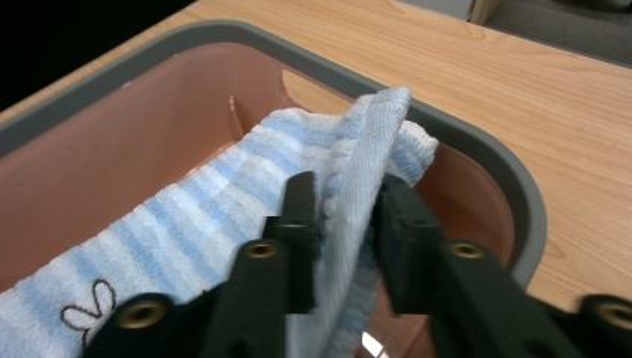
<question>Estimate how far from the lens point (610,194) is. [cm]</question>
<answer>19.4 cm</answer>
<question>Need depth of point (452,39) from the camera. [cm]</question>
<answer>29.4 cm</answer>
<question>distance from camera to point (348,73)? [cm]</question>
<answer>13.9 cm</answer>
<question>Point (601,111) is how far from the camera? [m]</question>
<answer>0.232 m</answer>
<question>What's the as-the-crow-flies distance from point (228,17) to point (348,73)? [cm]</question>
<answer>26.9 cm</answer>
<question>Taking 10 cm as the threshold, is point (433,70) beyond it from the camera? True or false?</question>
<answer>true</answer>
